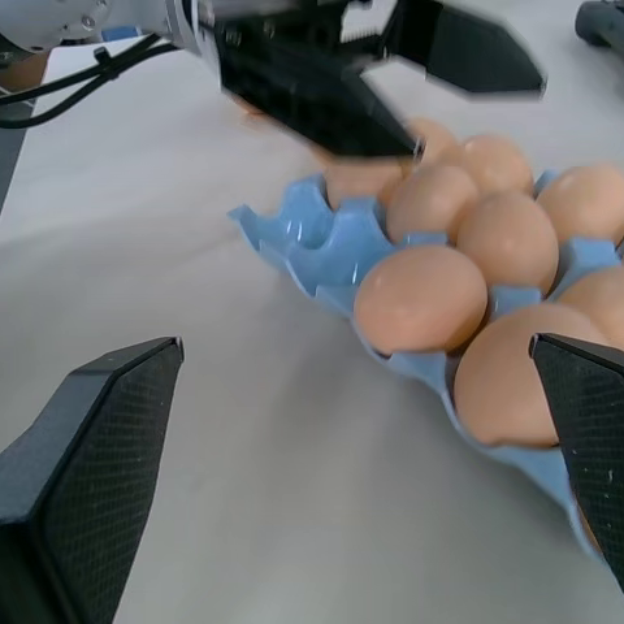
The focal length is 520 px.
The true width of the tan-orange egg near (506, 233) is 39 mm.
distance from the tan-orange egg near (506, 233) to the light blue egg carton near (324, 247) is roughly 73 mm
